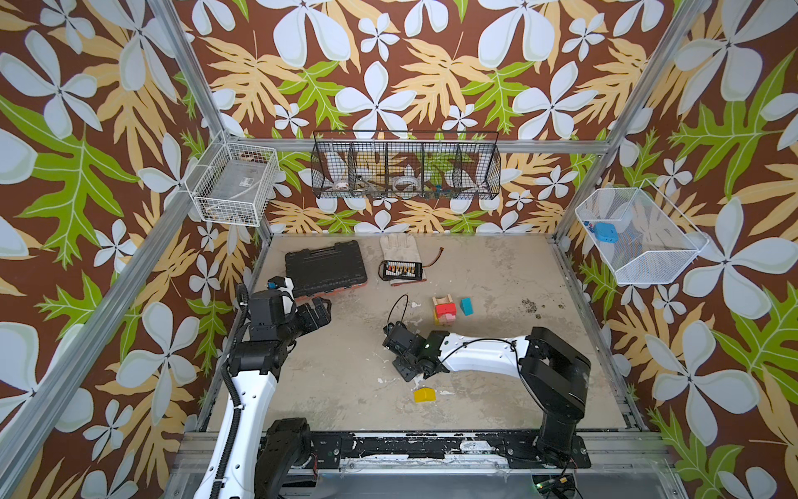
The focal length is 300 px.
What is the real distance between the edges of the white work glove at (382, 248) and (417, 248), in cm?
13.4
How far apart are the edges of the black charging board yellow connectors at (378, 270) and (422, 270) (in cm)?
15.7
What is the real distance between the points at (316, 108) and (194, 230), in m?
0.476
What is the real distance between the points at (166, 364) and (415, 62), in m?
0.957
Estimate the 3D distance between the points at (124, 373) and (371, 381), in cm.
54.8
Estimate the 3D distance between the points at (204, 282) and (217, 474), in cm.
60.5
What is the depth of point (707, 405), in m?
0.651
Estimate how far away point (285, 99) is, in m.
0.853
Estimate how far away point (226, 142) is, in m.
0.904
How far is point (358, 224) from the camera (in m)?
1.229
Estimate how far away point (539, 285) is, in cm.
107.6
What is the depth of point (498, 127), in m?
0.917
